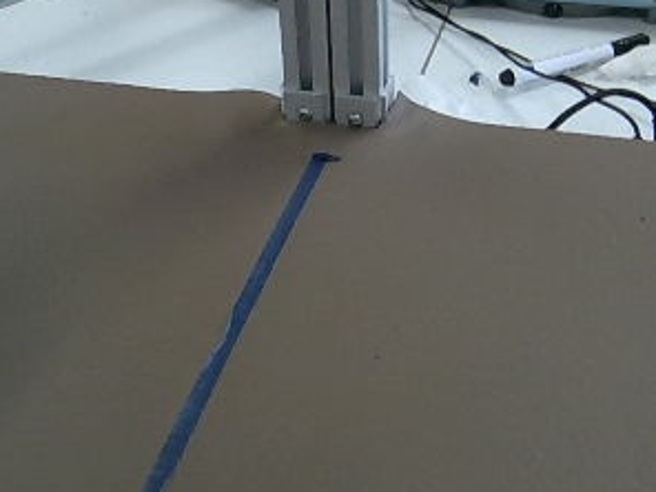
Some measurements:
range to the surface at column 96, row 320 (centimetres) = 52.5
nearer of the surface at column 493, row 94 and the surface at column 300, row 477 = surface at column 300, row 477
camera-to-surface at column 309, row 298 distance (centimetres) = 53.2
range to the surface at column 280, row 287 (centimetres) = 54.0
point-to-point distance the surface at column 397, row 340–the surface at column 96, row 320 (centimetres) = 15.5
